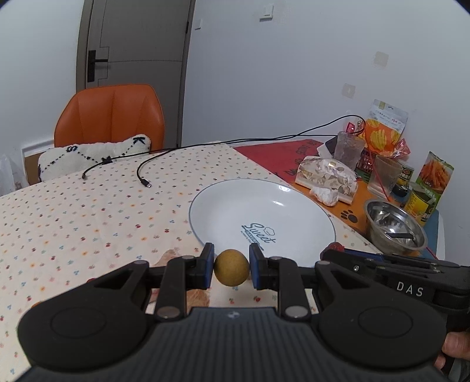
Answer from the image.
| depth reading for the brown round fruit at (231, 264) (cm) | 14.0 |
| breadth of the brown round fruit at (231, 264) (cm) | 2.4 |
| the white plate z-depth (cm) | 34.4 |
